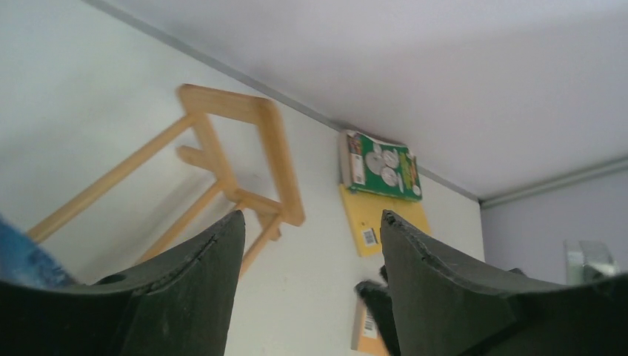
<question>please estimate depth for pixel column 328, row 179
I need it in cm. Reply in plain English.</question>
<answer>It's 65.0 cm away.</answer>
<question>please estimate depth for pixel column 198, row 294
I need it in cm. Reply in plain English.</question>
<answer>It's 9.1 cm away.</answer>
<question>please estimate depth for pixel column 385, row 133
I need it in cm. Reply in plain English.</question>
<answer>It's 74.1 cm away.</answer>
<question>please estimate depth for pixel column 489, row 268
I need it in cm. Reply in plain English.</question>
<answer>It's 8.3 cm away.</answer>
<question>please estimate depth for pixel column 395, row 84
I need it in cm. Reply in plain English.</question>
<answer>It's 60.3 cm away.</answer>
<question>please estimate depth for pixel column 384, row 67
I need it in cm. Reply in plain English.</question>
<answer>It's 57.1 cm away.</answer>
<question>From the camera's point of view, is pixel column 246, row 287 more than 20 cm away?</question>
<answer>Yes.</answer>
